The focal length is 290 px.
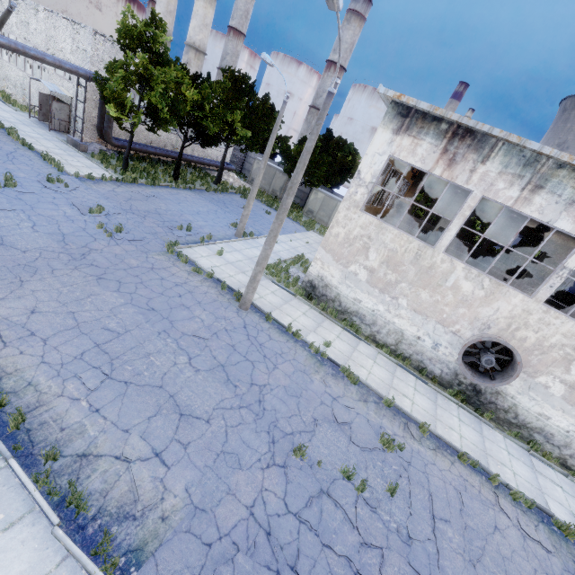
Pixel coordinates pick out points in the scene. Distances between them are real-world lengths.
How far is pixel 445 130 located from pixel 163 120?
18.7m

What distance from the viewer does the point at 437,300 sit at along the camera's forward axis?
12984 millimetres

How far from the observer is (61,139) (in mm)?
21984

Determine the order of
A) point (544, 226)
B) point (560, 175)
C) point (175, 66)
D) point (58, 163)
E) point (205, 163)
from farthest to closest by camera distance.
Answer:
point (205, 163)
point (544, 226)
point (175, 66)
point (58, 163)
point (560, 175)

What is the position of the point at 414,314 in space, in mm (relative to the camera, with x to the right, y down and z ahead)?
(5997, 1250, 13562)

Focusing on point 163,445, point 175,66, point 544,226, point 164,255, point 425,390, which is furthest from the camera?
point 544,226

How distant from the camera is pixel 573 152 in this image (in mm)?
70688

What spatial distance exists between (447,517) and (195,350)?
28.3 ft

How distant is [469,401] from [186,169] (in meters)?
30.0

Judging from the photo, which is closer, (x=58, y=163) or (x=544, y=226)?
(x=58, y=163)

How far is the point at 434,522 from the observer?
24.8 ft

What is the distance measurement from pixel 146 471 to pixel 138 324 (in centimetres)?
467

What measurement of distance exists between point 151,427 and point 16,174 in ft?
52.6

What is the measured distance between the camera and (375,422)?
9797mm

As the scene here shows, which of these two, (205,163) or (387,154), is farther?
(205,163)

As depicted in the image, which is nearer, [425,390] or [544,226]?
[425,390]

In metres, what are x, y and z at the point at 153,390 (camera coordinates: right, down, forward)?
(-3.55, 2.72, 7.60)

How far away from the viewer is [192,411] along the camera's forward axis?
7551mm

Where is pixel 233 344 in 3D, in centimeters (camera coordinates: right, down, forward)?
(-196, 206, 1036)

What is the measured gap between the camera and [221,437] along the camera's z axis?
725 cm

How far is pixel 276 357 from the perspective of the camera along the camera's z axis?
35.2 ft

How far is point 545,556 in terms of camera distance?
8094 millimetres

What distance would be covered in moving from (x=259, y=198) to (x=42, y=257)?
83.2 feet
